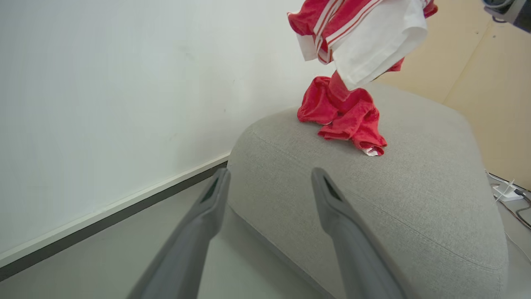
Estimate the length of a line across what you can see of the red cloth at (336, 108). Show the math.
True span ≈ 19.4 cm
Edges: (307, 90), (384, 138)
Apparent span = √((384 - 307)² + (138 - 90)²) = 91 px
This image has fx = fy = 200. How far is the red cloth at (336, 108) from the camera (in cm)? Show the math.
Distance from the camera = focal length × true span / apparent span = 200 × 19.4 / 91 = 42.6 cm
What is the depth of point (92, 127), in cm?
41.3
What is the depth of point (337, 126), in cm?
42.7
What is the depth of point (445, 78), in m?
1.038
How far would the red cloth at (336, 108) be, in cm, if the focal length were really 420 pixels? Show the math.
Distance from the camera = focal length × true span / apparent span = 420 × 19.4 / 91 = 89.5 cm
